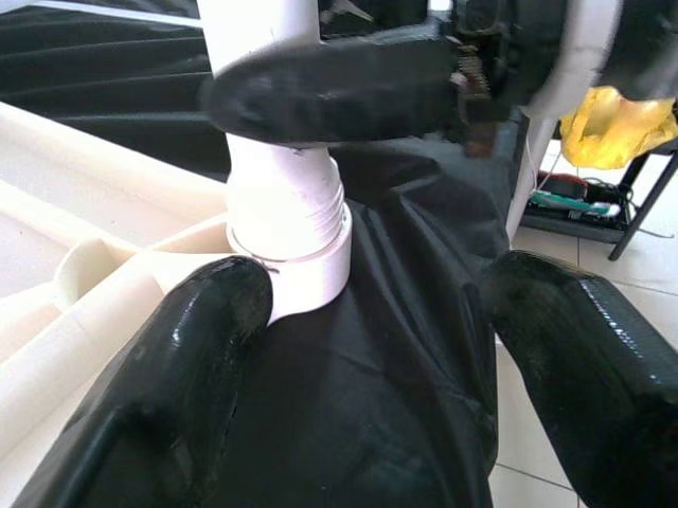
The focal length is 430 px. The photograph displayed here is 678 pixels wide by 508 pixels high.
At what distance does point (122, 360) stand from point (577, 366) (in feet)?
0.225

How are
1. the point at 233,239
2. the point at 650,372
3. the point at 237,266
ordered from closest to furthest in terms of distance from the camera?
the point at 650,372 → the point at 237,266 → the point at 233,239

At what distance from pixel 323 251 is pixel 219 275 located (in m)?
0.127

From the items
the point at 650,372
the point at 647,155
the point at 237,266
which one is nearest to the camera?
the point at 650,372

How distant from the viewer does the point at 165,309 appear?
71mm

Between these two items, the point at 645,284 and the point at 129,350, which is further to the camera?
the point at 645,284

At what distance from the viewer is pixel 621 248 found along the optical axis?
2.964ft

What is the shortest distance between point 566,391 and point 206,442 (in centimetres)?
5.7

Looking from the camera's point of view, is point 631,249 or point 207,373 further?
point 631,249

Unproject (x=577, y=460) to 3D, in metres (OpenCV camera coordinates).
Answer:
(0.037, 0.033, 0.067)

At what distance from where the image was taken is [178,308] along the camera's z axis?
0.070 m

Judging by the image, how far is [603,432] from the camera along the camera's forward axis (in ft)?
0.204

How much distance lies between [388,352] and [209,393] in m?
0.156

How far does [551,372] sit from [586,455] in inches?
0.52

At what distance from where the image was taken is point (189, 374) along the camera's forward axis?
0.062 m

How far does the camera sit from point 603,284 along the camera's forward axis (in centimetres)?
7.3

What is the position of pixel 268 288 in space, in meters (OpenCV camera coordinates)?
(-0.017, 0.008, 0.102)

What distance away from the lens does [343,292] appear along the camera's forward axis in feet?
0.794

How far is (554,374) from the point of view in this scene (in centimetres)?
7.2

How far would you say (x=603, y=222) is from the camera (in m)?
0.919

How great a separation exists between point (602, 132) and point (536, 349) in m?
0.901

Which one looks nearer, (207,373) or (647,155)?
(207,373)

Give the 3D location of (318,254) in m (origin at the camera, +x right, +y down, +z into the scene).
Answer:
(-0.011, 0.001, 0.207)
